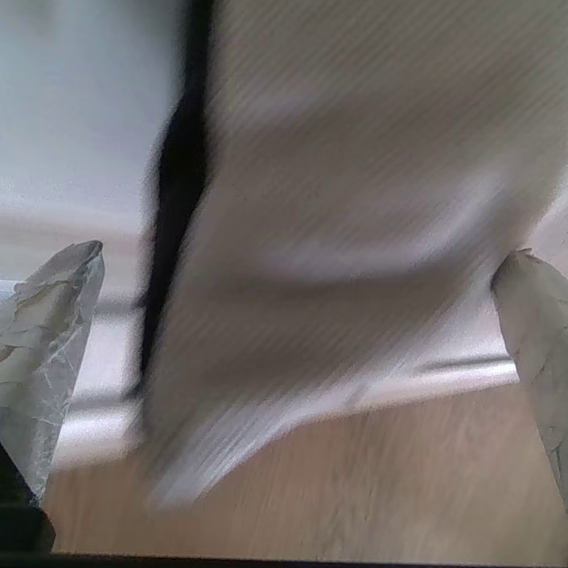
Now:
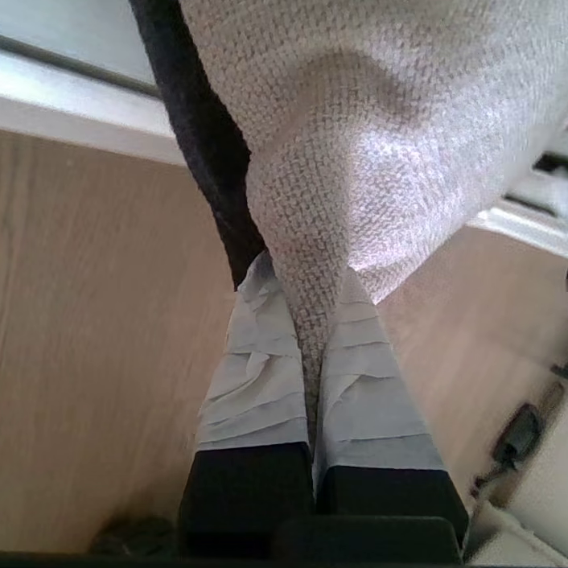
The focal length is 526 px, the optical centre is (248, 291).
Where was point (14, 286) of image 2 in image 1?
[95, 528]
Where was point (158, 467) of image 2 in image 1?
out of view
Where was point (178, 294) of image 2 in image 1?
[252, 492]
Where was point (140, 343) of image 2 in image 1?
[215, 547]
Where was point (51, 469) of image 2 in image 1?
out of view
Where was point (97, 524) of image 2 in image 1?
out of view
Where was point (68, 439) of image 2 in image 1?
out of view
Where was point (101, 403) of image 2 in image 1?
out of view
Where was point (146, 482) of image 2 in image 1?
out of view
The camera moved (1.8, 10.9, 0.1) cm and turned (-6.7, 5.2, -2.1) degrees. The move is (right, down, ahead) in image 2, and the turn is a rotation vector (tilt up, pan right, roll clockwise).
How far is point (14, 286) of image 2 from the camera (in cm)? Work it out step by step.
Match in image 1: (95, 528)
Lens distortion: small
Without the rotation = (95, 528) rotated by (6.7, -5.2, 2.1) degrees = (42, 457)
Shift in y = 457 − 286 = 171 px
Pixels from centre = 457 − 291 = 166 px
Depth = (focal length × move down − pixels from centre × move ahead) ÷ shift = (526 × 10.9 − 166 × 0.1) ÷ 171 = (5733.4 − 16.6) ÷ 171 = 5716.8 ÷ 171 = 33.4 cm
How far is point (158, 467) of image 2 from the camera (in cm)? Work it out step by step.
Match in image 1: out of view, so can't triangulate
Depth by eye ≈ 51.3 cm
